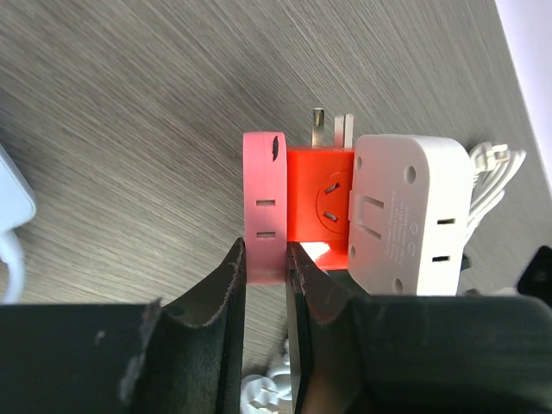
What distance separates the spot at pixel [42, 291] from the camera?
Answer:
about 196 mm
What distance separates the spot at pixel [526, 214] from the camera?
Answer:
about 570 mm
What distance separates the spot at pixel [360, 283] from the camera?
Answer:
about 145 mm
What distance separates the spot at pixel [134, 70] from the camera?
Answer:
about 194 mm
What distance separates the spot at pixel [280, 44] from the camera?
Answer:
about 240 mm
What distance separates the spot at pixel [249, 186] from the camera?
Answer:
about 131 mm
